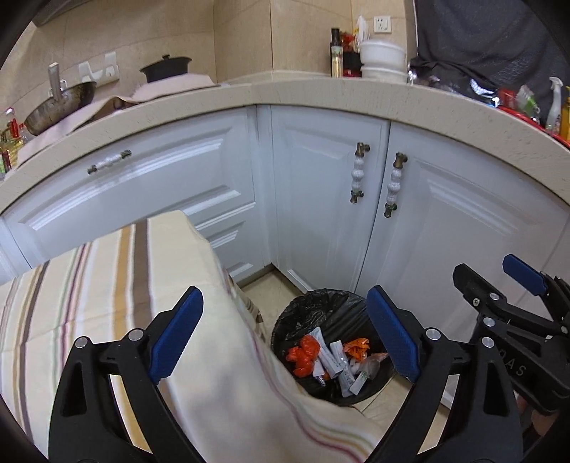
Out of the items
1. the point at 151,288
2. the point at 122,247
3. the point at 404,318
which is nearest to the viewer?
the point at 404,318

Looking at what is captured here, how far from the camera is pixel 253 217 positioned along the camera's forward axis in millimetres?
761

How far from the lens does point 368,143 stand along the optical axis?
35.2cm

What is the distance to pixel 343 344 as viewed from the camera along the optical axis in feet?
1.494

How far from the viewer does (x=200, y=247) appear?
0.308 meters

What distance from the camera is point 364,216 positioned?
0.436 meters

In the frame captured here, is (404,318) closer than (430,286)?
Yes

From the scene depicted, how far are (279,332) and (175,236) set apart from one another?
294 millimetres

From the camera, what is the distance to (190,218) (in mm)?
607

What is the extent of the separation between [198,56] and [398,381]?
1606mm

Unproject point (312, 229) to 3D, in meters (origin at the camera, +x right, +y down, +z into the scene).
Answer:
(0.074, -0.004, 0.605)

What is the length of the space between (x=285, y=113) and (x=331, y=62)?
38.1 centimetres

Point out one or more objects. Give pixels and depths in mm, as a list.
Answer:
- striped cream cloth (106, 285): 234 mm
- beige countertop (320, 95): 358 mm
- round black bin (285, 320): 460 mm

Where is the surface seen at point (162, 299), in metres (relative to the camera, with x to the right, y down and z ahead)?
(-0.147, 0.082, 0.224)

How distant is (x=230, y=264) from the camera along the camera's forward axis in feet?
2.618

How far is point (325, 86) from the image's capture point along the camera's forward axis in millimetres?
335

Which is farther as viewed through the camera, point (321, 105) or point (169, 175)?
point (169, 175)

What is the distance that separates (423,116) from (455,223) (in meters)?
0.176
